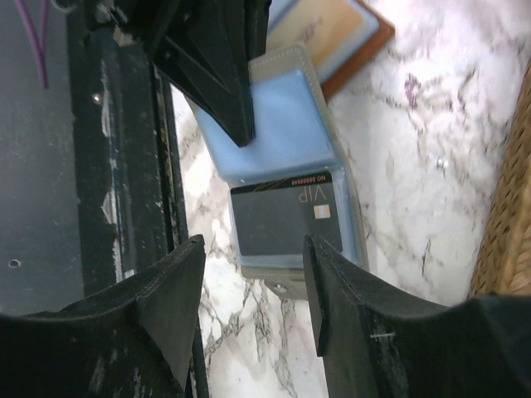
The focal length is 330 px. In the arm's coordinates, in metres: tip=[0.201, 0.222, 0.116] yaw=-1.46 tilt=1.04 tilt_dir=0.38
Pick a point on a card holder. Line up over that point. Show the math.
Card holder: pixel (294, 169)
Spot straight below the gripper: (320, 241)
Gap right in the picture ≈ -0.007 m
Gap up in the picture ≈ 0.049 m
Picture right, in the arm's axes = (cos(yaw), sin(yaw)) = (cos(-1.46), sin(-1.46)) = (0.111, -0.994)
Picture up, in the arm's axes = (-sin(yaw), cos(yaw)) = (0.994, 0.111)
Move = gap right × picture right + gap up × picture up = -0.007 × (0.111, -0.994) + 0.049 × (0.994, 0.111) = (0.048, 0.012) m
Goal = tip + move = (0.201, 0.222) + (0.048, 0.012) = (0.249, 0.234) m
Length of the move = √(0.048² + 0.012²) = 0.049 m
Lined up to begin with (within 0.02 m)? 0.049 ≥ 0.02, so no
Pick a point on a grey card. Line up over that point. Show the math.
Grey card: pixel (275, 213)
Spot straight below the gripper: (320, 241)
Gap right in the picture ≈ -0.025 m
Gap up in the picture ≈ 0.021 m
Picture right, in the arm's axes = (cos(yaw), sin(yaw)) = (cos(-1.46), sin(-1.46)) = (0.111, -0.994)
Picture up, in the arm's axes = (-sin(yaw), cos(yaw)) = (0.994, 0.111)
Move = gap right × picture right + gap up × picture up = -0.025 × (0.111, -0.994) + 0.021 × (0.994, 0.111) = (0.018, 0.027) m
Goal = tip + move = (0.201, 0.222) + (0.018, 0.027) = (0.219, 0.249) m
Length of the move = √(0.018² + 0.027²) = 0.032 m
Lined up to begin with (within 0.02 m)? 0.032 ≥ 0.02, so no
